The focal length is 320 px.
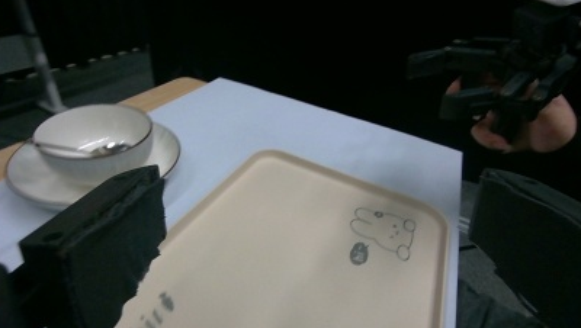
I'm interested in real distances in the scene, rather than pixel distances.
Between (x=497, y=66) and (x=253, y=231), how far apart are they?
0.299 meters

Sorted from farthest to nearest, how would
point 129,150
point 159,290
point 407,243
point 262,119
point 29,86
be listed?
point 29,86
point 262,119
point 407,243
point 129,150
point 159,290

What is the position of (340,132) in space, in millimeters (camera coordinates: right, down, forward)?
(87, -55, 553)

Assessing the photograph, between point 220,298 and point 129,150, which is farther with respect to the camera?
point 129,150

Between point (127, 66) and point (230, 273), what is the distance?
2413mm

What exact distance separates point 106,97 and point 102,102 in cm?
6.1

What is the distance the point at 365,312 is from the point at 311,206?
0.140 m

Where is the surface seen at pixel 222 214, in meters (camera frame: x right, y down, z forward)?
(-0.077, 0.057, 0.357)

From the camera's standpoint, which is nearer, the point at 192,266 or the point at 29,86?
the point at 192,266

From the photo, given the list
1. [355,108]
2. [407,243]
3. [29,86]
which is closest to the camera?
[407,243]

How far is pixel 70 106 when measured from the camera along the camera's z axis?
1721 mm

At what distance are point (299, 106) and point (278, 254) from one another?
1.189ft

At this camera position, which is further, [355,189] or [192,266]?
[355,189]

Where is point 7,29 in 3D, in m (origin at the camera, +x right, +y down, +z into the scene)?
(-1.368, -0.651, 1.512)

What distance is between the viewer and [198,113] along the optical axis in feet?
1.802

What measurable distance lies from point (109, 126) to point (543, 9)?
46.7 centimetres

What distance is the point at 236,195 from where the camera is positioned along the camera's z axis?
0.386 meters

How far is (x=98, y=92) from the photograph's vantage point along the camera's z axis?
6.203 feet

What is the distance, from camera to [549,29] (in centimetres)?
27.2

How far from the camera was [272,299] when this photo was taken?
11.04 inches

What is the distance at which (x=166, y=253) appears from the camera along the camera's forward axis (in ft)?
0.998

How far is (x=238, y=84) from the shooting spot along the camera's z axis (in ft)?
2.205

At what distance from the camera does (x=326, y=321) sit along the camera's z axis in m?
0.270
